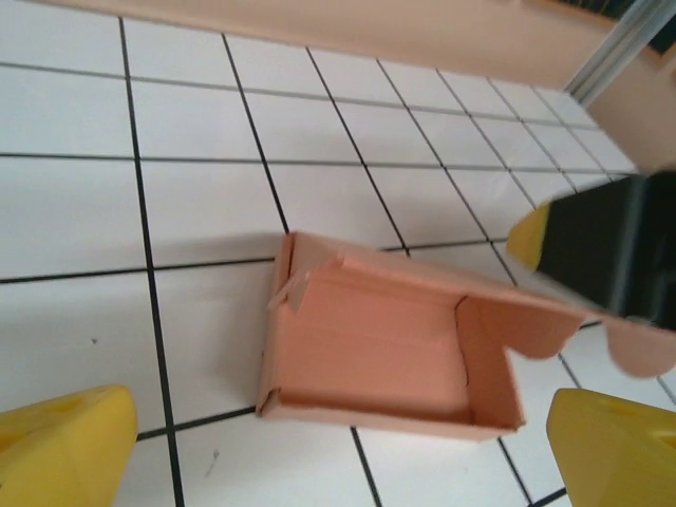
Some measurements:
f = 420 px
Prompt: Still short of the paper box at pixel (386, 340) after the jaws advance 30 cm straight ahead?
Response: No

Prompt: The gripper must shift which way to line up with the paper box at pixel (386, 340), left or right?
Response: Right

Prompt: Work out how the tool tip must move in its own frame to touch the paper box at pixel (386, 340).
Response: Right by 3.3 cm / down by 11.2 cm / forward by 16.8 cm

